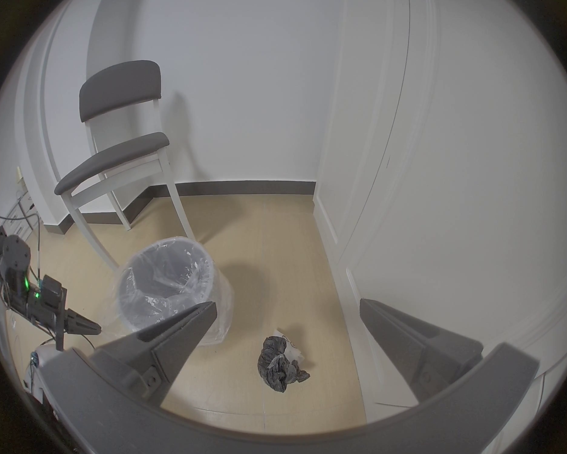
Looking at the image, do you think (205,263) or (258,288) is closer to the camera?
(205,263)

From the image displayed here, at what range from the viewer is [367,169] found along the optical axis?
0.32m

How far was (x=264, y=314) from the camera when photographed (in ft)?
1.47

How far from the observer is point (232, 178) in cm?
88.3

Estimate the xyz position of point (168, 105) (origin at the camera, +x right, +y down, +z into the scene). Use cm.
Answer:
(-59.5, -62.3, 56.3)

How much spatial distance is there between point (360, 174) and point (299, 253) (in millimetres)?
393

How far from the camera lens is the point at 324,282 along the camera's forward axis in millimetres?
541

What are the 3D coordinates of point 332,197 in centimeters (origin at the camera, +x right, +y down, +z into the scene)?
(17.2, -10.4, 52.7)

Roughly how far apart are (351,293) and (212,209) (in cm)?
77.6

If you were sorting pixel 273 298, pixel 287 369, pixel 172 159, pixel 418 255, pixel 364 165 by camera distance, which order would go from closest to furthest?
pixel 418 255 → pixel 287 369 → pixel 364 165 → pixel 273 298 → pixel 172 159

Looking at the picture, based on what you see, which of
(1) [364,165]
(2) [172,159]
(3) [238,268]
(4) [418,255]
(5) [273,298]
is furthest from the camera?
(2) [172,159]

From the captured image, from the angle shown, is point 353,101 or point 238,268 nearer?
point 353,101

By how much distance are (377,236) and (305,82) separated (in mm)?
759

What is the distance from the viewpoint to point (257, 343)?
37.8 centimetres

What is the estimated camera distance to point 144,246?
59.1cm

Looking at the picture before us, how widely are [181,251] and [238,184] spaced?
0.66 meters

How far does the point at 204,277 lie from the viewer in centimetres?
28.4

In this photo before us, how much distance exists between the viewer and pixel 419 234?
0.18m

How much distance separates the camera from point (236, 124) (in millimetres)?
688

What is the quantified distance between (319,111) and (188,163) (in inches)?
30.37

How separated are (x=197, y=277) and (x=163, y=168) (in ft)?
1.11

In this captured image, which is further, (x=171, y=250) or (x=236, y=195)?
(x=236, y=195)

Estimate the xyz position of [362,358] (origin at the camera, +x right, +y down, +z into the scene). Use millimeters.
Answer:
(200, 335, 299)
